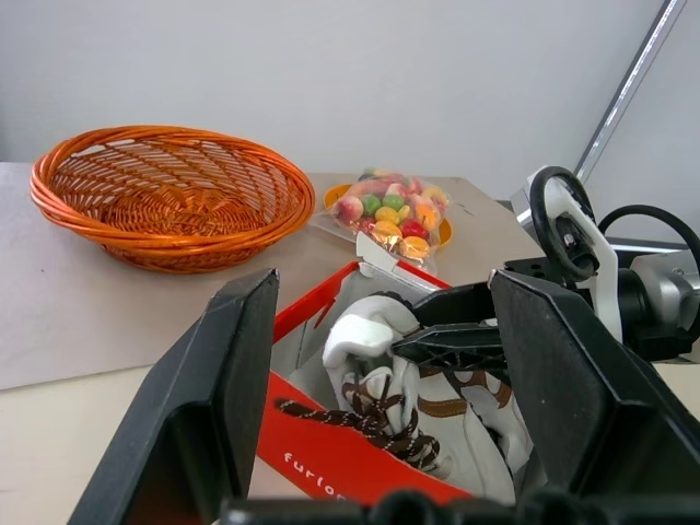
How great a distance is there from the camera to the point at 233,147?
505mm

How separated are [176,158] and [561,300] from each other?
520mm

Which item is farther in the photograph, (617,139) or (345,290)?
(617,139)

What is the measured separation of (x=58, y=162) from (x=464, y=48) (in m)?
0.698

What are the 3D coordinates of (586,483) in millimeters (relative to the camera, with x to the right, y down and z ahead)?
(37, 34, 66)

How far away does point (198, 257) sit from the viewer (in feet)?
1.288

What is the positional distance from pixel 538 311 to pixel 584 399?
0.019 m

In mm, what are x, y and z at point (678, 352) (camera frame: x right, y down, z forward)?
(163, 44, 210)

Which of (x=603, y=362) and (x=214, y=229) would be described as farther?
(x=214, y=229)

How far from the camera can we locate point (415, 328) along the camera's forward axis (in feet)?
0.845

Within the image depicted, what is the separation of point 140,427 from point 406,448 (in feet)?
0.582

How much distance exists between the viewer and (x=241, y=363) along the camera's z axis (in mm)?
70

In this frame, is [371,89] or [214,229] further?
[371,89]

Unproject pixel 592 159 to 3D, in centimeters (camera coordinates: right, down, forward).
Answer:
(55.9, -24.2, 98.2)

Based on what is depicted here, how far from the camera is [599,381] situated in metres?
0.062

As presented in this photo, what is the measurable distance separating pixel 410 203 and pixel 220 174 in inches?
9.69

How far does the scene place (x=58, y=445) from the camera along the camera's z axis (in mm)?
262

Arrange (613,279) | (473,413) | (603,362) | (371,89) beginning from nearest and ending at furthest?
(603,362) → (613,279) → (473,413) → (371,89)

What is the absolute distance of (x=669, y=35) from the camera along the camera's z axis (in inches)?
34.93

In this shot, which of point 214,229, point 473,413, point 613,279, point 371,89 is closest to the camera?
point 613,279

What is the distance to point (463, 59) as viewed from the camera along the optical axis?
80.7 cm

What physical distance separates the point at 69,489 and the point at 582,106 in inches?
41.19

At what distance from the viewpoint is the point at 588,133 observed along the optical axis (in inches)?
37.26
